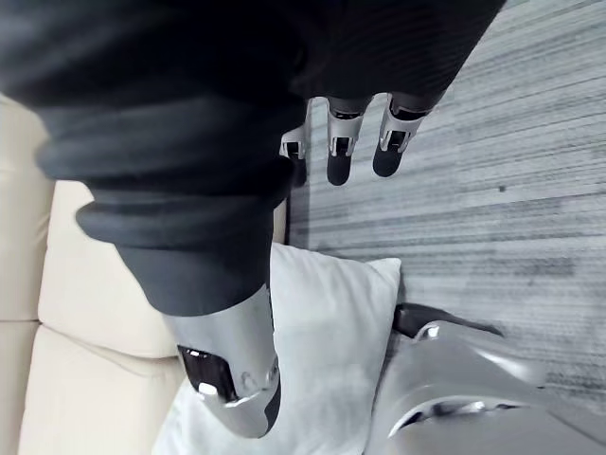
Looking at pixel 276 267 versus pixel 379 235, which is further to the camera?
pixel 379 235

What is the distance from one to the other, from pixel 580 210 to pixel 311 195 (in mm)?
515

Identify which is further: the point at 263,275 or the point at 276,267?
the point at 276,267

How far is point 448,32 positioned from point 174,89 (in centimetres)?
6.3

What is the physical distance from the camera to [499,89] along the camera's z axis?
0.54 m

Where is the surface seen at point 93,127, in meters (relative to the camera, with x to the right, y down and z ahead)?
(-0.034, -0.019, 0.047)

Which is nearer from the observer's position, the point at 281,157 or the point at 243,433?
the point at 281,157

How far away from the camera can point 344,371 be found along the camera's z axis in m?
0.46

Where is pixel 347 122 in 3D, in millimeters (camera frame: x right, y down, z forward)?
(26, -59, 146)

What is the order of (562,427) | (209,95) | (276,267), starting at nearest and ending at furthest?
(209,95) < (562,427) < (276,267)

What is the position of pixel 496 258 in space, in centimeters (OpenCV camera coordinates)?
(35.3, 3.5, 50.3)

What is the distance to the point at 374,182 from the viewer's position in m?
0.65

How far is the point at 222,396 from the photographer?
79mm

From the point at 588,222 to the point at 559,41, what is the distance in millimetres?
333

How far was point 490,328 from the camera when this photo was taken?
49.2 cm

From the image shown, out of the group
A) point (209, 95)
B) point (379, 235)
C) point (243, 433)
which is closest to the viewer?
point (209, 95)

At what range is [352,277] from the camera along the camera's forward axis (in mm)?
534

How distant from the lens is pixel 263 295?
78 millimetres

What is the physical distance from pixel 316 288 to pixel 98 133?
458 millimetres

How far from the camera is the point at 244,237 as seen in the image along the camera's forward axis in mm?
66

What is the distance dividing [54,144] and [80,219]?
1.6 cm

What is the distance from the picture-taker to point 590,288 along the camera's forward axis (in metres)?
0.43

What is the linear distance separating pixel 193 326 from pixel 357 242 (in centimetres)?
60.1
